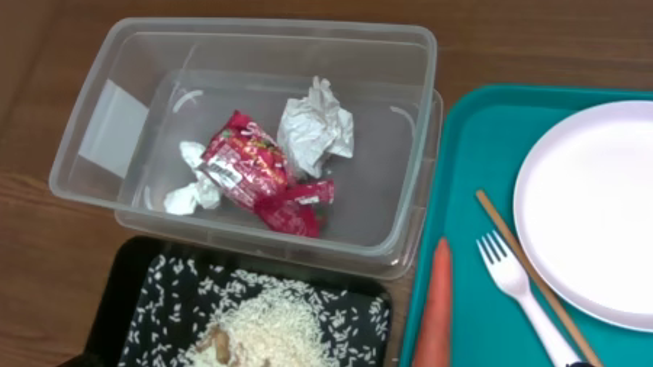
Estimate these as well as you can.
the spot at (328, 269) range from camera (cm) = 42.0
depth to the spot at (187, 163) (cm) = 45.4
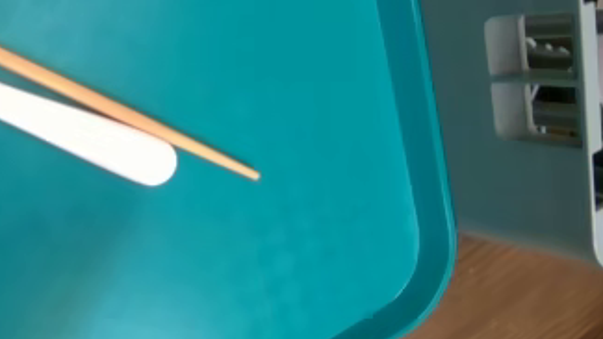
the spot at (201, 108) range from camera (cm) = 27.9
depth to the spot at (102, 76) (cm) = 25.2
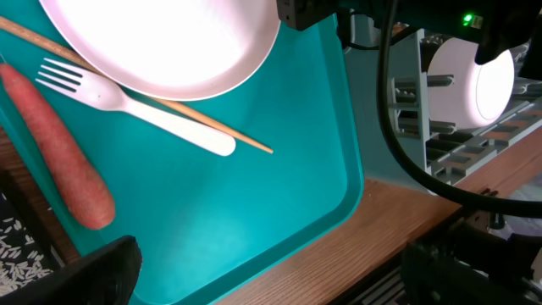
the spot at (350, 74) range from camera (cm) = 31.1
depth to the spot at (41, 172) (cm) = 19.8
